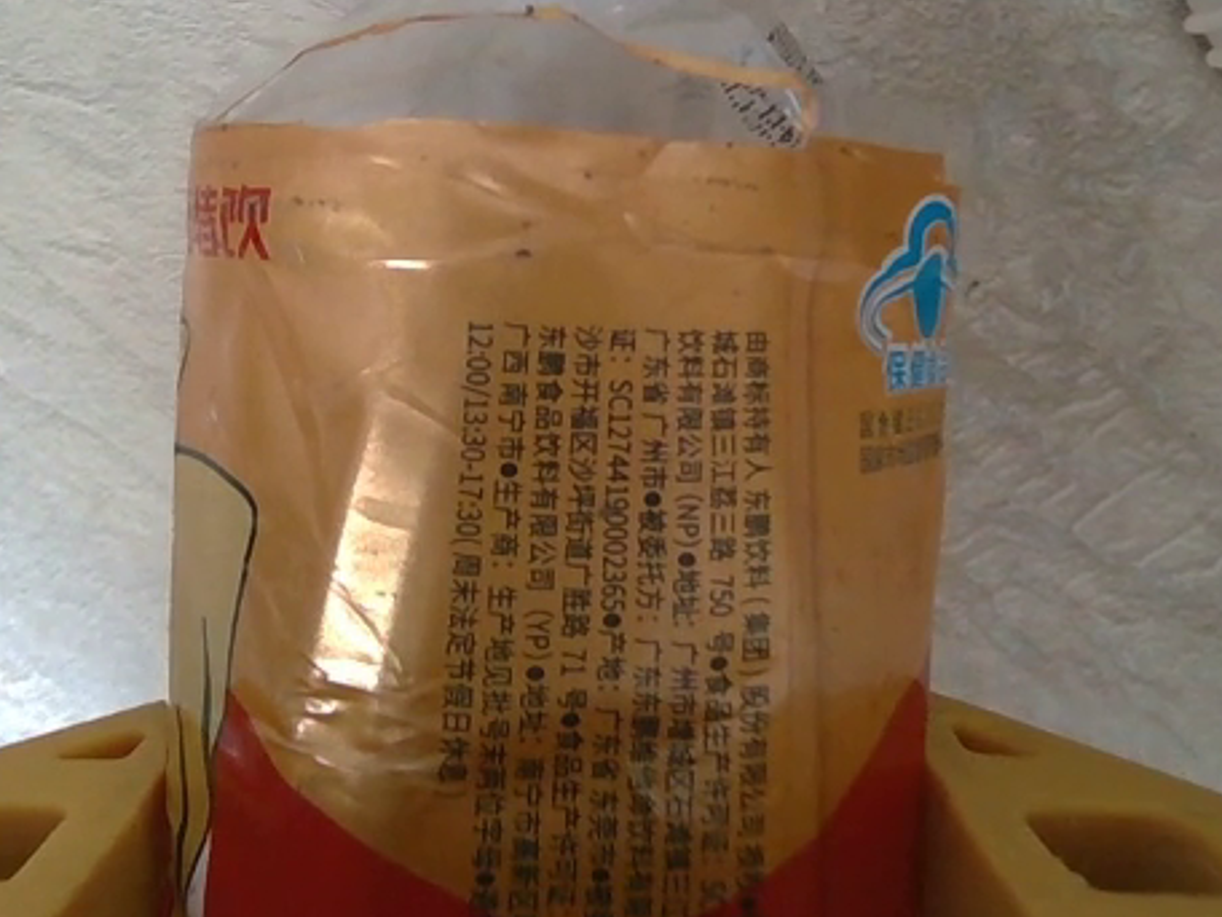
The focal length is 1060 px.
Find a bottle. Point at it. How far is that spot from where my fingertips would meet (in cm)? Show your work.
Where the fingertips would meet: at (540, 741), depth ≈ 9.4 cm
Bottle: at (548, 677), depth ≈ 6.1 cm
Forward = object depth - fingertip depth = 6.1 - 9.4 = -3.3 cm
Right of the fingertips ≈ 0.0 cm
Down from the fingertips ≈ -1.6 cm
Straight-line distance = √(forward² + right² + down²) = √((-3.3)² + 0.0² + (-1.6)²) = 3.7 cm
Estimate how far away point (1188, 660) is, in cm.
12.6
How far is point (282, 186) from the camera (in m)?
0.07
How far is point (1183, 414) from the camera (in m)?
0.12
